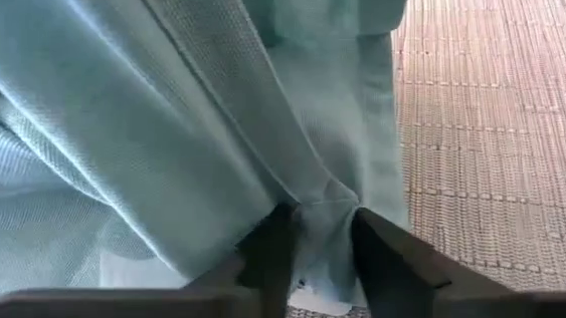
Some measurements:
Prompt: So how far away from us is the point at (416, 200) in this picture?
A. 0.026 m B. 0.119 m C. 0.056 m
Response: B

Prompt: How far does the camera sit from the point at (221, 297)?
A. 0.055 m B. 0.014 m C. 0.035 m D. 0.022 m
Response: C

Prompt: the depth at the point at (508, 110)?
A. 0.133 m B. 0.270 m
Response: A

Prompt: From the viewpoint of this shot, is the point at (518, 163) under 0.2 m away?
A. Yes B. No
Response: A

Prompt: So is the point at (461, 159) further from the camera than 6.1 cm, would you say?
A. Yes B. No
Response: A

